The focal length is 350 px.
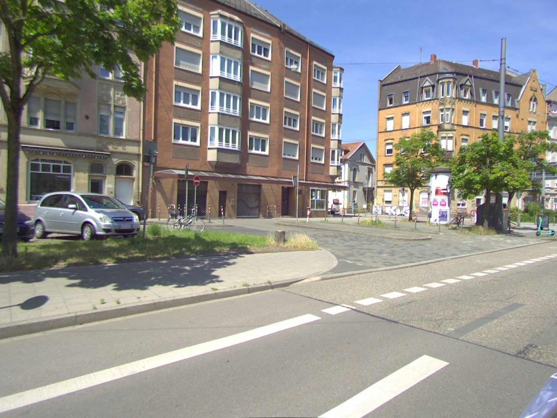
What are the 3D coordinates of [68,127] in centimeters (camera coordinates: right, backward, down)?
(-1336, -2220, -501)

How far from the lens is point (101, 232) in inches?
425

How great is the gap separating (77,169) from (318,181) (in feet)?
68.2

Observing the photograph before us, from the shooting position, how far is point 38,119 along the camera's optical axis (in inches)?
824

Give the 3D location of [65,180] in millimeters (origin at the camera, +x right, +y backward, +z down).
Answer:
(-16006, -26221, -2029)

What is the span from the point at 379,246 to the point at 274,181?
56.3 feet

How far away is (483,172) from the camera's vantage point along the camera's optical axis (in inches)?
747

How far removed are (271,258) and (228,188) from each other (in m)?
20.0

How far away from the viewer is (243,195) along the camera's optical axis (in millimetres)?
32251

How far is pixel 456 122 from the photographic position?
43.6m

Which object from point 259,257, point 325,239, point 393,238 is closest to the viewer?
point 259,257

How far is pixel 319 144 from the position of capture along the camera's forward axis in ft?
115

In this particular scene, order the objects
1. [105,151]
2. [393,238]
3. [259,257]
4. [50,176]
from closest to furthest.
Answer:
[259,257] → [393,238] → [105,151] → [50,176]

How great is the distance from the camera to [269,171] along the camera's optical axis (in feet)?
100

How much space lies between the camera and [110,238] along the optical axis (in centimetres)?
1064

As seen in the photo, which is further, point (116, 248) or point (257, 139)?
point (257, 139)

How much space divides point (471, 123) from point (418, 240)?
37.0 meters

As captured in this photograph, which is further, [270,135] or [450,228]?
[270,135]

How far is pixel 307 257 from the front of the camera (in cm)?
962

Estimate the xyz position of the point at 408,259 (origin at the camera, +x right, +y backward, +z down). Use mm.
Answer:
(3786, -10023, 1421)

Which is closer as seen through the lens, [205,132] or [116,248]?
[116,248]

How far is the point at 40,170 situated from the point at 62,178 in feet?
4.62

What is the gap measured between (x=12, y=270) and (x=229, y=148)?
71.4 ft
